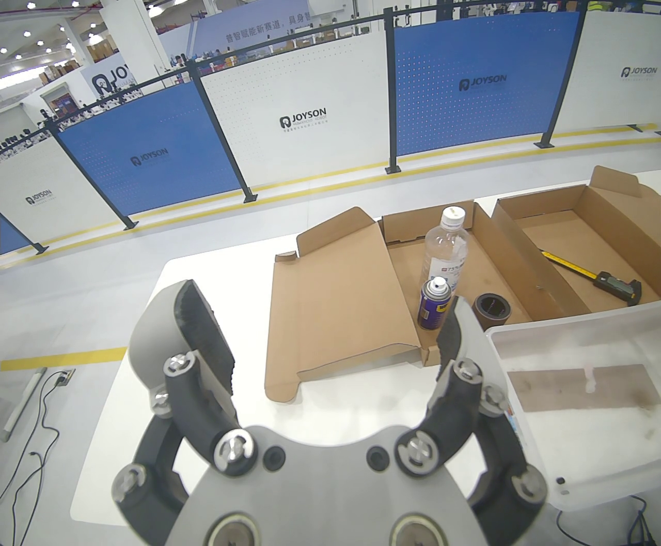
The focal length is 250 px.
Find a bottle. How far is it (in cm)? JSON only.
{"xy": [446, 241], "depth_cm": 36.8}
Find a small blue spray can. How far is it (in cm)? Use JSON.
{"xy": [435, 294], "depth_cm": 36.8}
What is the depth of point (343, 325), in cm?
44.0
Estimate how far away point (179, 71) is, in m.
1.826
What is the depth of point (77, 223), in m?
2.823
